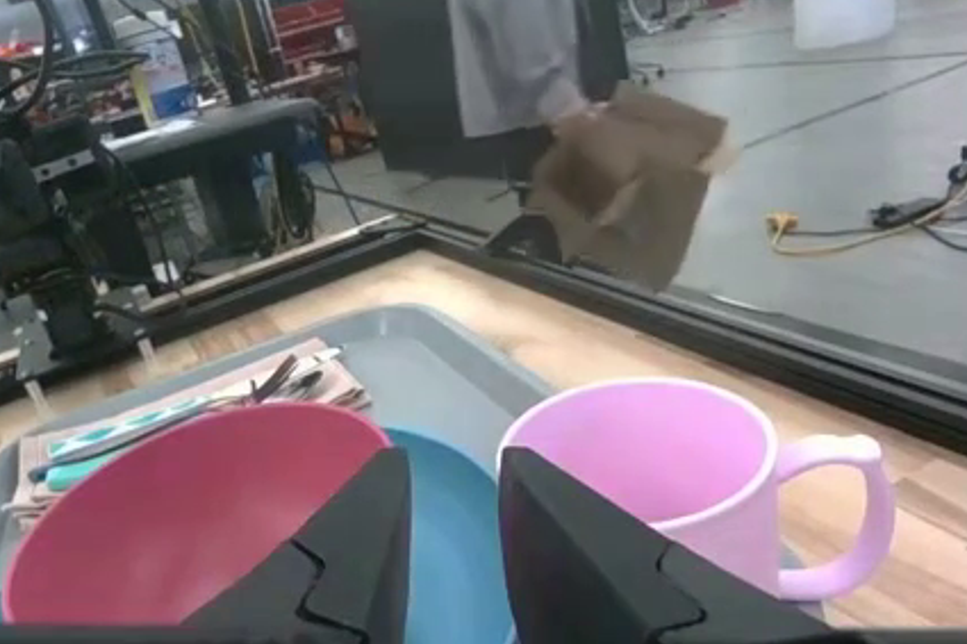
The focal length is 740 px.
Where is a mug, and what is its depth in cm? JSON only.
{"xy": [665, 442], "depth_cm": 27.0}
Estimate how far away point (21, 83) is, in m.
0.571
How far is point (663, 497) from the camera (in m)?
0.276
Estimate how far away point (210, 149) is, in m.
1.243
